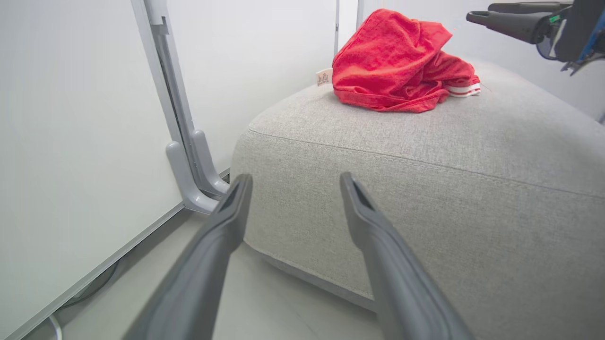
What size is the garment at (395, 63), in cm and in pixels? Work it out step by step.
Real size: about 21.5 cm
Opposite edges: (340, 50), (478, 83)
Size in pixels = sqrt((478 - 340)^2 + (83 - 50)^2) = 142 px
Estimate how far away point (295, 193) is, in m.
0.320
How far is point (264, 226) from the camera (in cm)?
38.1
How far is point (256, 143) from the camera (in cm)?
35.4
